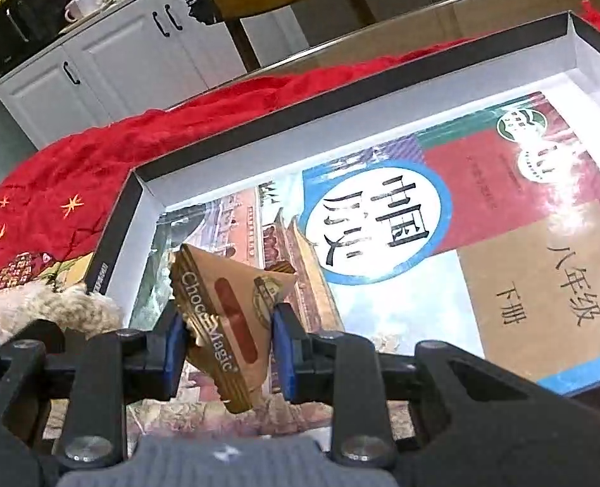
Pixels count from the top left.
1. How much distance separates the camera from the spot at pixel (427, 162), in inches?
approximately 9.9 inches
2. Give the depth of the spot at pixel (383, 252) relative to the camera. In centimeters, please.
approximately 22.6 centimeters
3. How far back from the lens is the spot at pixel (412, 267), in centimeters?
approximately 21.2 centimeters
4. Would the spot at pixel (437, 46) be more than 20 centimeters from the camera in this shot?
yep
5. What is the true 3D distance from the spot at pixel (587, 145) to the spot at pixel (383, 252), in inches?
approximately 4.8 inches
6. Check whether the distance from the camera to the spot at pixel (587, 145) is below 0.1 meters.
nope
